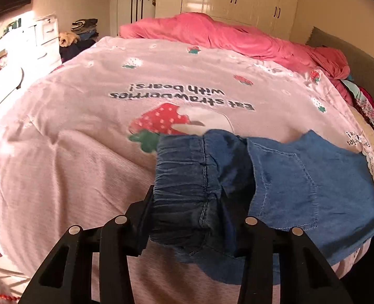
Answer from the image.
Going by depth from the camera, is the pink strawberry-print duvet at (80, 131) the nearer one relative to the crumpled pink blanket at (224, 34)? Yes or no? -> Yes
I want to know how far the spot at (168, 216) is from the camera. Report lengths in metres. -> Close to 0.096 metres.
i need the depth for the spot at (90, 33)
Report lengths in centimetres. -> Its depth is about 132.5 centimetres.
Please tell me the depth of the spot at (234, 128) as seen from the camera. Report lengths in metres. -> Maybe 0.239 metres.
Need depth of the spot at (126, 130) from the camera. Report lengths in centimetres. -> Close to 20.2 centimetres.
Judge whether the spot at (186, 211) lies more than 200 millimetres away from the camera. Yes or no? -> No
